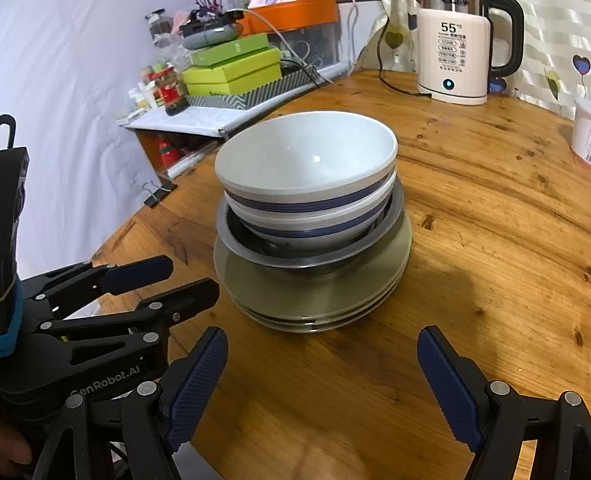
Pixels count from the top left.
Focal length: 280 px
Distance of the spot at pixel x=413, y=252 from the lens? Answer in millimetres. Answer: From the lens, the spot at pixel x=413, y=252 is about 215 millimetres away.
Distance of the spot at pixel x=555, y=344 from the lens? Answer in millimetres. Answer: From the lens, the spot at pixel x=555, y=344 is about 127 millimetres away.
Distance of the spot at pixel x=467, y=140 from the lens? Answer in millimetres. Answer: From the lens, the spot at pixel x=467, y=140 is about 317 millimetres away.
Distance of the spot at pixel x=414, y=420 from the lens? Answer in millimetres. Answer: From the lens, the spot at pixel x=414, y=420 is about 131 millimetres away.
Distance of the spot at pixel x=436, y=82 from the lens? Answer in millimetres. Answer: From the lens, the spot at pixel x=436, y=82 is about 405 millimetres away.
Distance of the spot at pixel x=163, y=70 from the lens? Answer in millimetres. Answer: From the lens, the spot at pixel x=163, y=70 is about 589 millimetres away.
